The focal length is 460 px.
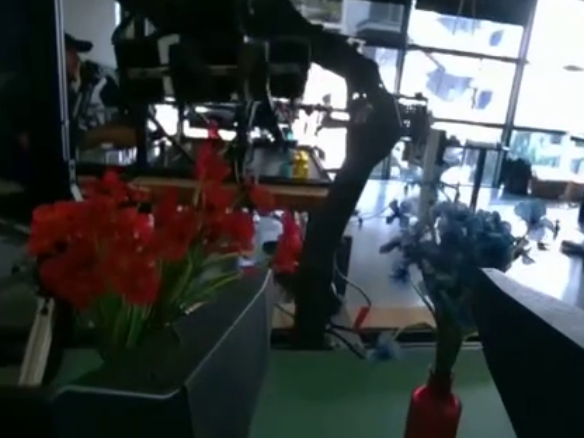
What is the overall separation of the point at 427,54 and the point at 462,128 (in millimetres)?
843

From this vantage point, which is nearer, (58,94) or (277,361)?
(58,94)

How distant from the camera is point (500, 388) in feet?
0.291

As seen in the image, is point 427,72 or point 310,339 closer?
point 310,339

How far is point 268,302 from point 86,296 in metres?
0.328

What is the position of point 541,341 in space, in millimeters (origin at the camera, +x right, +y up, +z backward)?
(42, -21, -72)

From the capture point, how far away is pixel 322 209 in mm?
697

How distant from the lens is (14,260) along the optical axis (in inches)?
111.28

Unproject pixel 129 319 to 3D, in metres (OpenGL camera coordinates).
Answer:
(-0.138, -0.086, -0.409)

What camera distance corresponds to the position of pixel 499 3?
13.850ft

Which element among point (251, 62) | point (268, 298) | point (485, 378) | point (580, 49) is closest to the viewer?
point (268, 298)

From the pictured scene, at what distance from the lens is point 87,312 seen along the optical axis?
39.8cm

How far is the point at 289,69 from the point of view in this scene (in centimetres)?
47.1

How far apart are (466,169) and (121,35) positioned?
4.675 metres

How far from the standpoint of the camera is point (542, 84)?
4.327 meters

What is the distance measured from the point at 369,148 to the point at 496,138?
4.455 meters

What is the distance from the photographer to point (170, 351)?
0.068 meters

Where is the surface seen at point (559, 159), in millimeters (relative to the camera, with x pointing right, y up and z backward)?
(2779, 622, -4423)

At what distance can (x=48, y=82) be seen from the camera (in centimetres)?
57.2

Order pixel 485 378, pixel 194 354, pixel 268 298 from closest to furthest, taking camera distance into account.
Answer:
pixel 194 354
pixel 268 298
pixel 485 378

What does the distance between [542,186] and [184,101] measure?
16.057 ft

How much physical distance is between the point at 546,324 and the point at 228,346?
5.2 cm

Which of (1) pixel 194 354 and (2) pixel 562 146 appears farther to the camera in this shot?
(2) pixel 562 146
